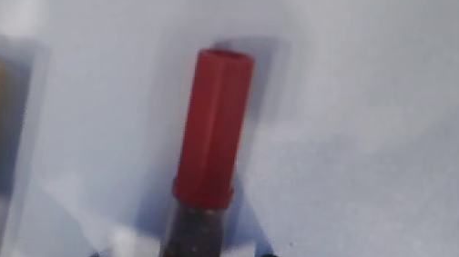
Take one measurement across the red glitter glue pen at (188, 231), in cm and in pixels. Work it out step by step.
Physical size ~ 1.3 cm
Endpoints: (168, 228), (222, 238)
Size in the image = sqrt((222 - 168)**2 + (238 - 228)**2) = 55 px
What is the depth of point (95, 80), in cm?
9.7
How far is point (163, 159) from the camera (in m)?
0.105
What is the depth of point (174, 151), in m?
0.104
